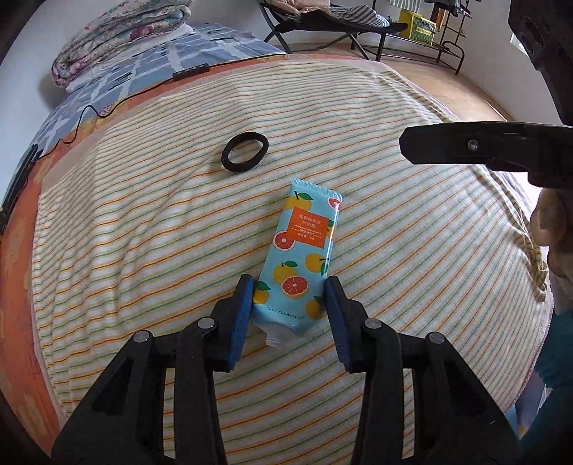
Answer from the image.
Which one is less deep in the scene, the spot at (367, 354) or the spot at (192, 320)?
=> The spot at (367, 354)
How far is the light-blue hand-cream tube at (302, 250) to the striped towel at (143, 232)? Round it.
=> 0.11 metres
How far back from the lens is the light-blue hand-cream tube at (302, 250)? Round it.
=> 0.13 metres
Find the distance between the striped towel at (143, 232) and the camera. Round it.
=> 0.13 metres
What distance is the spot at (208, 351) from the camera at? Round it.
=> 0.07 metres
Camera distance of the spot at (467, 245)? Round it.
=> 0.14 metres
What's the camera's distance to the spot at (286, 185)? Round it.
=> 0.16 metres
